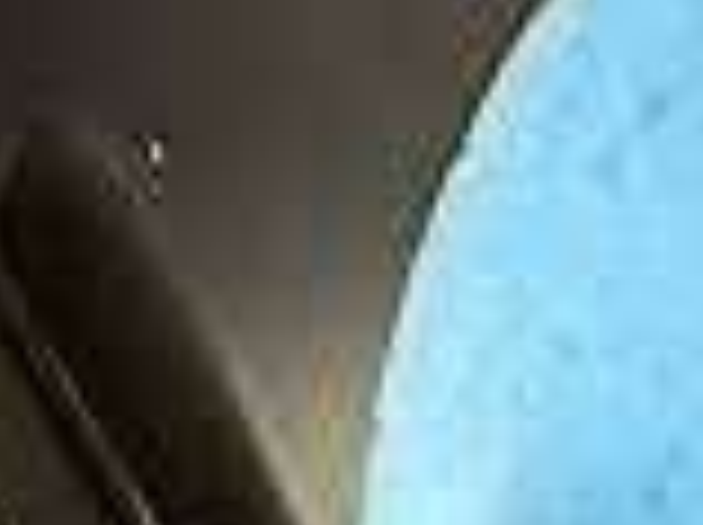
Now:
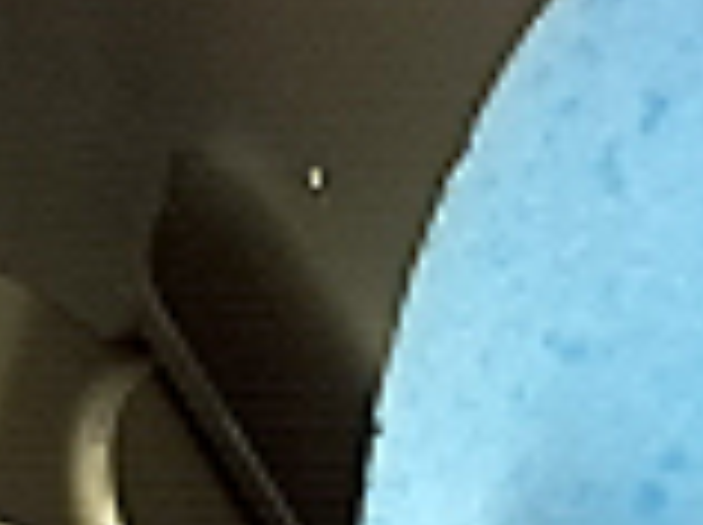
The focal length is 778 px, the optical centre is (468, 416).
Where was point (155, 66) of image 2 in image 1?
[19, 46]
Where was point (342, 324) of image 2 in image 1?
[179, 292]
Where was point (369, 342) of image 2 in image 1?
[205, 309]
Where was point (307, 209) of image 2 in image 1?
[147, 182]
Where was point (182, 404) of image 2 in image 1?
[19, 357]
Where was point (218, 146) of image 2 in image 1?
[73, 123]
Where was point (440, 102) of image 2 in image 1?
[268, 94]
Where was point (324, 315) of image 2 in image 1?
[163, 283]
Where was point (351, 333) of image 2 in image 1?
[187, 300]
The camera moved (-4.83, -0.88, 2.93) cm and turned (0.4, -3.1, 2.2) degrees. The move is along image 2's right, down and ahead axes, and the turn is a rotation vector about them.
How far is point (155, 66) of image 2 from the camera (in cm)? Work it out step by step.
Match in image 1: (19, 46)
Lens distortion: small
With the camera's turn undone = (19, 46) rotated by (-0.4, 3.1, -2.2) degrees = (62, 79)
Disparity in x = 62 - 155 = -93 px
Pixels from centre = 62 - 468 = -406 px
Depth = (focal length × move right - pixels from centre × move ahead) / disparity = (778 × (-4.83) - (-406) × 2.93) / (-93) = (-3757.74 - (-1189.58)) / (-93) = -2568.16 / (-93) = 27.6 cm
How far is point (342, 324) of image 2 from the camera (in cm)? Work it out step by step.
Match in image 1: (179, 292)
Lens distortion: small
With the camera's turn undone = (179, 292) rotated by (-0.4, 3.1, -2.2) degrees = (222, 310)
Disparity in x = 222 - 342 = -120 px
Pixels from centre = 222 - 468 = -246 px
Depth = (focal length × move right - pixels from centre × move ahead) / disparity = (778 × (-4.83) - (-246) × 2.93) / (-120) = (-3757.74 - (-720.78)) / (-120) = -3036.96 / (-120) = 25.3 cm
